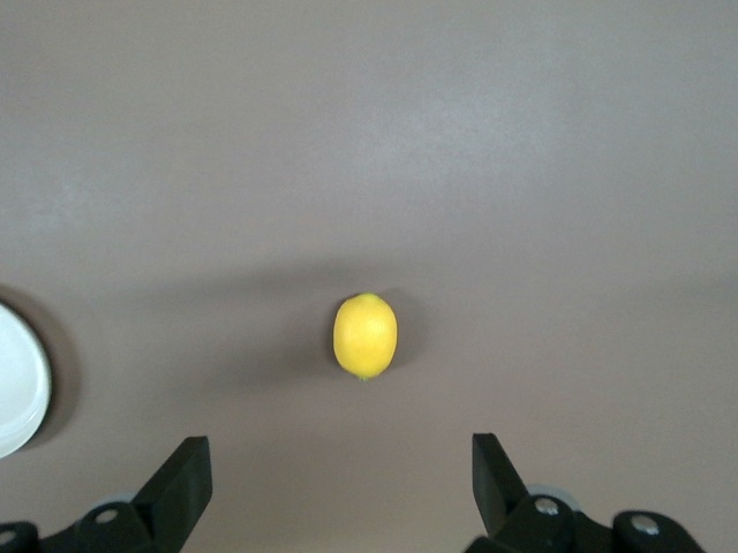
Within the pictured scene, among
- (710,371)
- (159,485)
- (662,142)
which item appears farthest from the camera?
(710,371)

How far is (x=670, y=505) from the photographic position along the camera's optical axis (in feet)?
1.678

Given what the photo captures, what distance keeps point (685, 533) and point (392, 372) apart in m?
0.402

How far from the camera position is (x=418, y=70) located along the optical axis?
434mm

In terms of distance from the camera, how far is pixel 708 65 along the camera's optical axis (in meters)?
0.426

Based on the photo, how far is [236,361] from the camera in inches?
19.40

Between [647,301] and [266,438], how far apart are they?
0.443 metres

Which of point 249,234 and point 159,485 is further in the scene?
point 249,234

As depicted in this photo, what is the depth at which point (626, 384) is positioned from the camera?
48.6cm

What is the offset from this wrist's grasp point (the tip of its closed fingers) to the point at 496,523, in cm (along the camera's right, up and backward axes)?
(4.4, -0.6, 4.5)

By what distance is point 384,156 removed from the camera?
0.449m

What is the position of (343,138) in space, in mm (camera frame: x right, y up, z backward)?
(-29, 140, -447)

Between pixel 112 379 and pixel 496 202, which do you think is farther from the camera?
pixel 112 379

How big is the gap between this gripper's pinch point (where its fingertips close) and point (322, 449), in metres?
0.375

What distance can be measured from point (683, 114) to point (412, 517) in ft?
1.710

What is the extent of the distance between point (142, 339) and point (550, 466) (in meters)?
0.481

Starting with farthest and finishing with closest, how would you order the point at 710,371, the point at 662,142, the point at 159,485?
the point at 710,371 → the point at 662,142 → the point at 159,485

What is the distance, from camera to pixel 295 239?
466mm

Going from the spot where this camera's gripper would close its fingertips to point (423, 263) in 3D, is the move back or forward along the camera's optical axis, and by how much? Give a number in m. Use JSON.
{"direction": "forward", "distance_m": 0.304}

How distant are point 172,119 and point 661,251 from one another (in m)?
0.519

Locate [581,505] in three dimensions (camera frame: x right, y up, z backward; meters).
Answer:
(0.244, -0.264, -0.514)

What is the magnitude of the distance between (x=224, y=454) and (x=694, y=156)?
1.955 ft

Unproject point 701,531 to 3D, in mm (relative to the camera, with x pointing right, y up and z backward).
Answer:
(384, -295, -516)

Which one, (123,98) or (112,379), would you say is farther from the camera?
(112,379)

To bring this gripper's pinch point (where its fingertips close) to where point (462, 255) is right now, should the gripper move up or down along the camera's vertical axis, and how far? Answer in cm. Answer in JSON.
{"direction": "up", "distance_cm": 8.4}

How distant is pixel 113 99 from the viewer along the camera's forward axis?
0.446 meters

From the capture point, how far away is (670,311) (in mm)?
471
